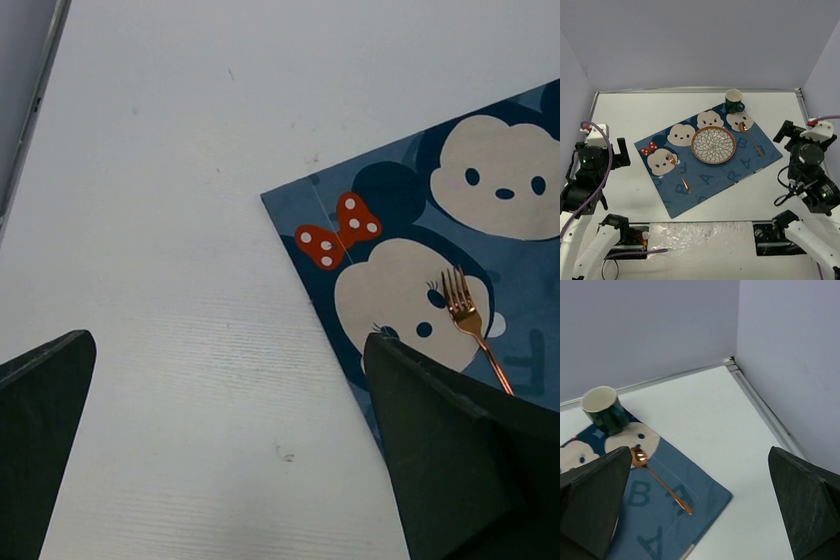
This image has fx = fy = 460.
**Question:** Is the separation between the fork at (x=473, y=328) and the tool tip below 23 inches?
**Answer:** Yep.

